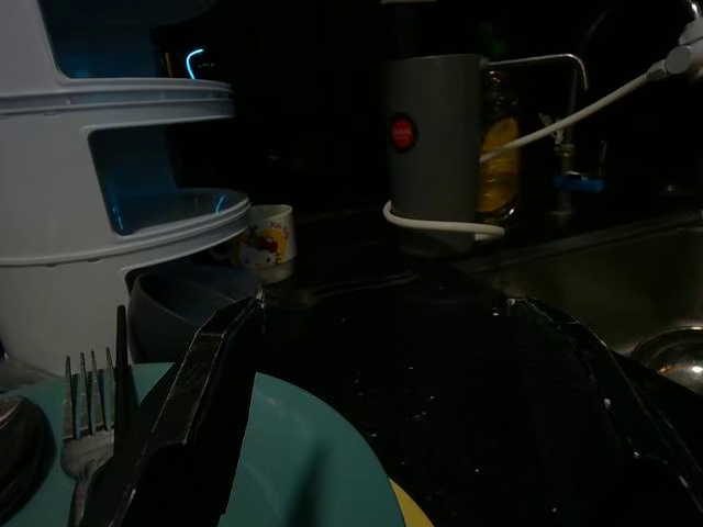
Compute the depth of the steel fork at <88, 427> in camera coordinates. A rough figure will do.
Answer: 19 centimetres
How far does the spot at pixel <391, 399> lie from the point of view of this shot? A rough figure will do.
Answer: 30 centimetres
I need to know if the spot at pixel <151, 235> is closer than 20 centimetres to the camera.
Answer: no
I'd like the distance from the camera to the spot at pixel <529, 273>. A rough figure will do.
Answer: 59 centimetres
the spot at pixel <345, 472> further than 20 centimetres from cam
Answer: no
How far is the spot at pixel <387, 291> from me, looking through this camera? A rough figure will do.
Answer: 47 centimetres
